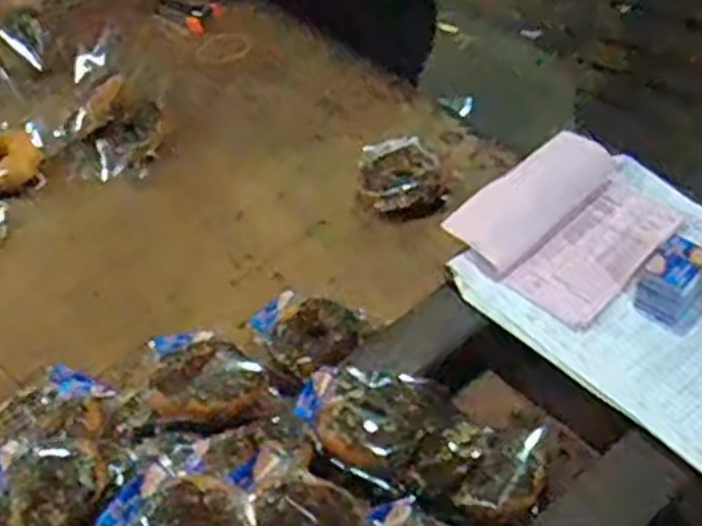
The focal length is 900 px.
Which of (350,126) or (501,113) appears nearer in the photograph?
(350,126)

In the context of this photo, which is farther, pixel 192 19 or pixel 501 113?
pixel 501 113

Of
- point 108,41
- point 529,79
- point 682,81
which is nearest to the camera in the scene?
point 108,41

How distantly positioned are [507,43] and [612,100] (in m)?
0.297

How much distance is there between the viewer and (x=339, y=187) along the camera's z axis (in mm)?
917

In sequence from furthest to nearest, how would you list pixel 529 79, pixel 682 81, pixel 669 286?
pixel 529 79
pixel 682 81
pixel 669 286

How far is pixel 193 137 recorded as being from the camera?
0.972m

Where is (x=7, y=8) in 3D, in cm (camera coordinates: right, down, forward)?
(-40.1, -29.7, 104.7)

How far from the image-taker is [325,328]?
2.464 ft

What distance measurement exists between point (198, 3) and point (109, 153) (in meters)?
0.315

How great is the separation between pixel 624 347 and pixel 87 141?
0.593m

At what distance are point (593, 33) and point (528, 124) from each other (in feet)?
0.902

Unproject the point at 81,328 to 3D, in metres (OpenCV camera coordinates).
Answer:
(-0.248, 0.061, 0.827)

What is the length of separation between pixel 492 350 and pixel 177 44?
22.01 inches

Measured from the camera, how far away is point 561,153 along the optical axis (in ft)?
2.649

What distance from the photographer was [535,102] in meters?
2.261

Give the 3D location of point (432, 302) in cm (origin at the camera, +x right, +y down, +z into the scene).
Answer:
(7.2, 3.4, 78.4)

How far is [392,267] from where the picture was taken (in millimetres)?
829

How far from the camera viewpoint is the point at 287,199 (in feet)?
3.000

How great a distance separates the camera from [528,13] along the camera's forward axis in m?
2.253

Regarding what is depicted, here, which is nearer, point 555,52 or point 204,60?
point 204,60

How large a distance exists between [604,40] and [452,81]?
0.390 meters

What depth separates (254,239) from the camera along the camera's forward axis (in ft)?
2.869
